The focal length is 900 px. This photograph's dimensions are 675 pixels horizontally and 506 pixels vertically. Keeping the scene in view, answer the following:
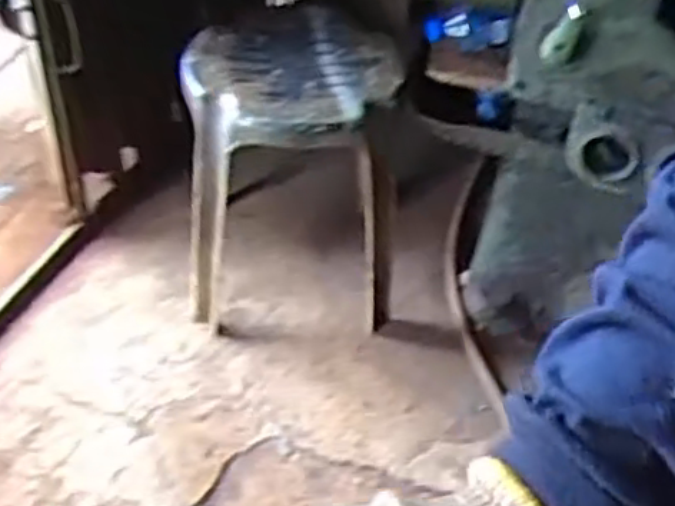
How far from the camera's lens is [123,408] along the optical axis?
4.499 ft

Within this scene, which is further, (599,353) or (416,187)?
(416,187)

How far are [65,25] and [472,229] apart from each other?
71.5 cm

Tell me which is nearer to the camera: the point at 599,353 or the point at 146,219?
the point at 599,353

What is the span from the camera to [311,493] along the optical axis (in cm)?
128.3

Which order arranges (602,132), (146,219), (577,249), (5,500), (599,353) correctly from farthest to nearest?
(146,219)
(577,249)
(5,500)
(602,132)
(599,353)

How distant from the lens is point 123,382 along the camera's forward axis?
1393 millimetres

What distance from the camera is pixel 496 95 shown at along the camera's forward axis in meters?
1.301

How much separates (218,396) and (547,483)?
3.622 feet

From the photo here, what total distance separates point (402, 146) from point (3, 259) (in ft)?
2.503

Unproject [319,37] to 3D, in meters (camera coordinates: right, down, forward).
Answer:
(-0.025, -0.308, 1.296)

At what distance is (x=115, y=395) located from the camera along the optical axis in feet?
4.540

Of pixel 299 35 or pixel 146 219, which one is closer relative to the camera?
pixel 299 35

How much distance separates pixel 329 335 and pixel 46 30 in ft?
2.079

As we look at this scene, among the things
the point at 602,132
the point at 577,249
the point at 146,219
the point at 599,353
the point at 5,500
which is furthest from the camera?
the point at 146,219

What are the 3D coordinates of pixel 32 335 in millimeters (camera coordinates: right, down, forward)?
(-486, 131, 1457)

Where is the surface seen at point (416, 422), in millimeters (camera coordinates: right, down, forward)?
(120, 255, 1354)

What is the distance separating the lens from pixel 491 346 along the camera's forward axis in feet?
4.839

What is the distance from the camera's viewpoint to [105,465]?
130.8 cm

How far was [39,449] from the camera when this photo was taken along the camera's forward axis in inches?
51.98

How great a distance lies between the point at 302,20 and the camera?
132.5 centimetres

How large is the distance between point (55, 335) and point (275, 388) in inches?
14.58

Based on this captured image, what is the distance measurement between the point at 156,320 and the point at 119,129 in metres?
0.371
